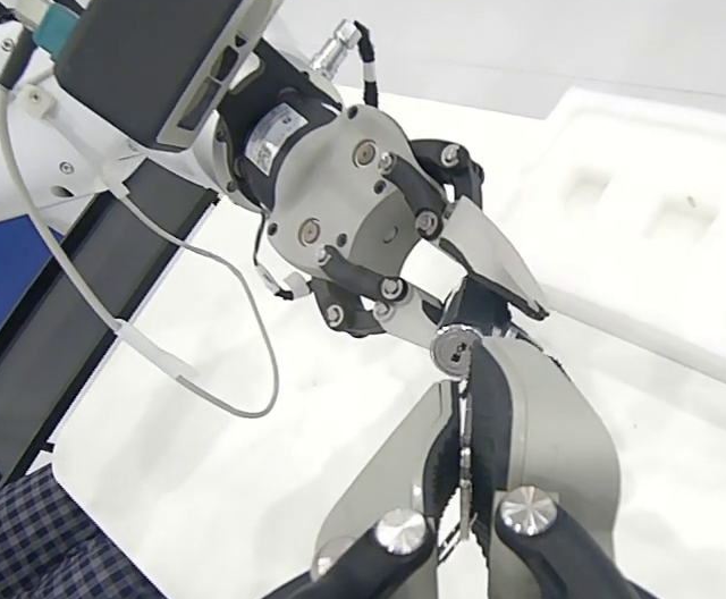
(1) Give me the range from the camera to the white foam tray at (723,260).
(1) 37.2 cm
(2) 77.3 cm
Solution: (1)
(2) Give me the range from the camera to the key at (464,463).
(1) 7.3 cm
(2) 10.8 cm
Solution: (2)
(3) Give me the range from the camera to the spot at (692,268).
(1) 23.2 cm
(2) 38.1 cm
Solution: (2)
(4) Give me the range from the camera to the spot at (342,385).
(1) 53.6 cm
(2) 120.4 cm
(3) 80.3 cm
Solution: (1)
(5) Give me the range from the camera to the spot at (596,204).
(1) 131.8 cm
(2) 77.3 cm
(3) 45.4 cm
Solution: (3)
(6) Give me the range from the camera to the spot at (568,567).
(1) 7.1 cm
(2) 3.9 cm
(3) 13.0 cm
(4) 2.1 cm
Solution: (1)
